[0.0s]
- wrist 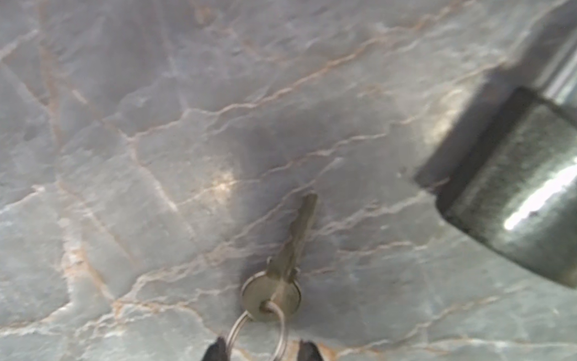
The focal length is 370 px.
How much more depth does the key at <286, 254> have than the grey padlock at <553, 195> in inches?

1.0

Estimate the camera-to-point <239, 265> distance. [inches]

4.1

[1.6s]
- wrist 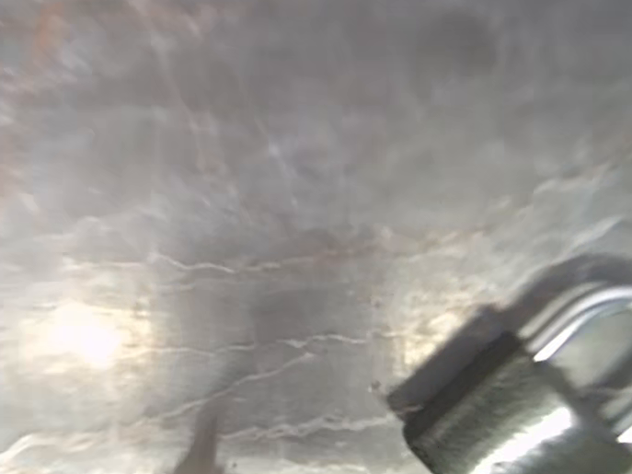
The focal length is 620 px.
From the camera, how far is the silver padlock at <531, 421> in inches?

4.9

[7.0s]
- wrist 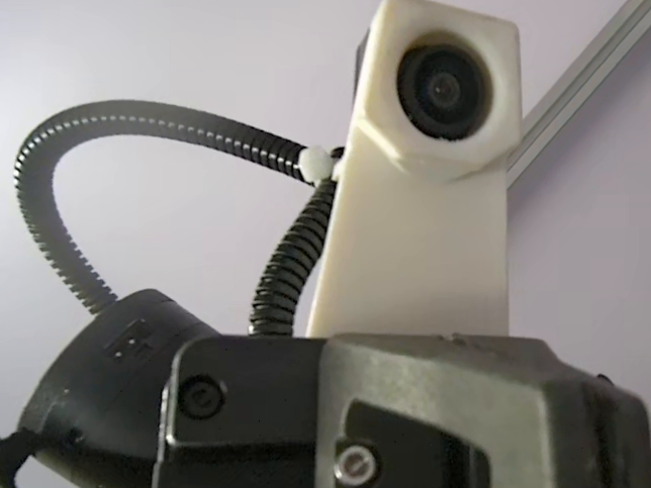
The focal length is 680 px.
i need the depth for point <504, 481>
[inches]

3.0

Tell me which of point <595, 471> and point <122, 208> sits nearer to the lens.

point <595, 471>

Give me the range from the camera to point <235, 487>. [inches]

5.5

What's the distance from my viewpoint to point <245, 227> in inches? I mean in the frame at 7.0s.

26.9

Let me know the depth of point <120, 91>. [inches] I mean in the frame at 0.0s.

3.4

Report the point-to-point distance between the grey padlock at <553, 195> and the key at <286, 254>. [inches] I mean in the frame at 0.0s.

2.3

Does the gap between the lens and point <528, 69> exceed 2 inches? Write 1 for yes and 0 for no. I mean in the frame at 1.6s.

1

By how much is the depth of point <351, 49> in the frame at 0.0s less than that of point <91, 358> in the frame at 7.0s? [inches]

5.8

